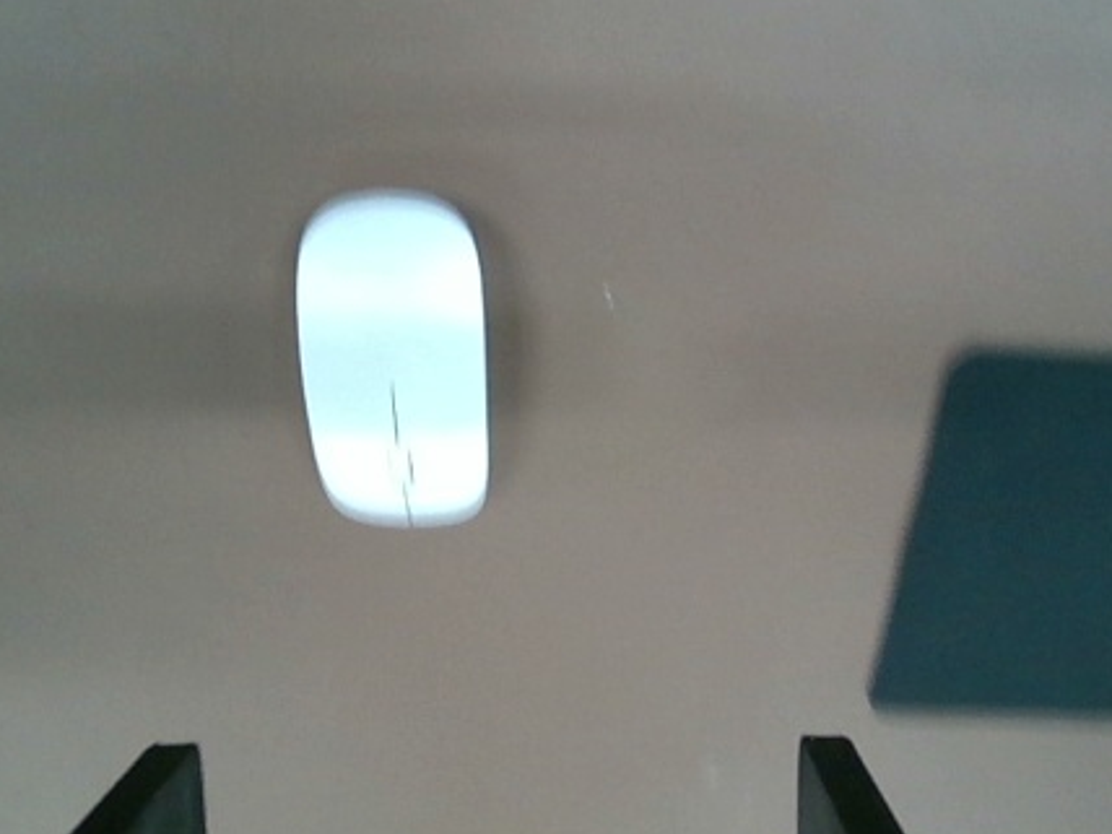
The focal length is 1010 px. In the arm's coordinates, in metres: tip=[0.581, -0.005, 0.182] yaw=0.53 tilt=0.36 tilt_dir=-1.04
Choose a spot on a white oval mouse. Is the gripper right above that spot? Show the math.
White oval mouse: at (391, 302)
Where the gripper would land: (535, 316)
Error right in the image ≈ -0.045 m
Error up in the image ≈ 0.011 m
Image right, in the arm's axes = (cos(yaw), sin(yaw)) = (cos(0.53), sin(0.53)) = (0.863, 0.506)
Image up, in the arm's axes = (-sin(yaw), cos(yaw)) = (-0.506, 0.863)
Move = error right * image right + error up * image up = -0.045 * (0.863, 0.506) + 0.011 * (-0.506, 0.863) = (-0.044, -0.013) m
Target = tip + move = (0.581, -0.005) + (-0.044, -0.013) = (0.537, -0.018) m
Distance to move = sqrt((-0.044)^2 + (-0.013)^2) = 0.046 m
Lined up (within 0.02 m)? 0.046 >= 0.02, so no
